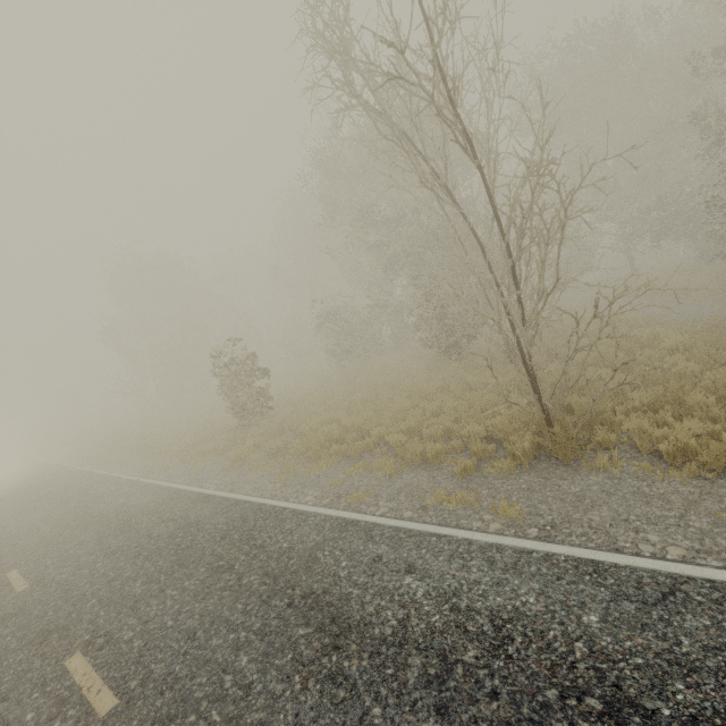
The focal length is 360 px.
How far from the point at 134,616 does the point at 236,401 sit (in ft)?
32.0

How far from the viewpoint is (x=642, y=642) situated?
3.03 meters

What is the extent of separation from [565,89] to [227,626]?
29.2 m

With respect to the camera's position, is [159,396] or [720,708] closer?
[720,708]

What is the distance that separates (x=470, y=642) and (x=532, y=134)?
3099 centimetres

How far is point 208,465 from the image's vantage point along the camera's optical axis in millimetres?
12195

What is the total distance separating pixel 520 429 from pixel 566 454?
1533 millimetres

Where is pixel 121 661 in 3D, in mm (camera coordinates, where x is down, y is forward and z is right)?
(3635, 4414, -2931)

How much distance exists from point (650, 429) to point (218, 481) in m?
10.1

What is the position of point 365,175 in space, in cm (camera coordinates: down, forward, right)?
(-1037, 2005, 16)

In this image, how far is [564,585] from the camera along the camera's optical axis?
3775mm

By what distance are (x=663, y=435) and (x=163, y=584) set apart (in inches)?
325

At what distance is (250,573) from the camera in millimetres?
5434

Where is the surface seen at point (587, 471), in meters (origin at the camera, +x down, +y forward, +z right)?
(1.75, 5.87, 3.62)

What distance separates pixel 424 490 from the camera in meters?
6.73

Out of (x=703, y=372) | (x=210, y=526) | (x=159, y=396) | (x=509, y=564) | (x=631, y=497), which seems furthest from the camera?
(x=159, y=396)

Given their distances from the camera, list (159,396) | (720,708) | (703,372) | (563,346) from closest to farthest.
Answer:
1. (720,708)
2. (703,372)
3. (563,346)
4. (159,396)

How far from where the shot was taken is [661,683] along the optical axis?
2715mm

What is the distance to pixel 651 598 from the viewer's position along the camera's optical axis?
339 cm

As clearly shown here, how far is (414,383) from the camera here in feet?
45.8

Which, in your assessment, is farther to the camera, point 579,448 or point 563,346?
point 563,346

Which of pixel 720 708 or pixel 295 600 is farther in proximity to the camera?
pixel 295 600

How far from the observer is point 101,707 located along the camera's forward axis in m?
3.87
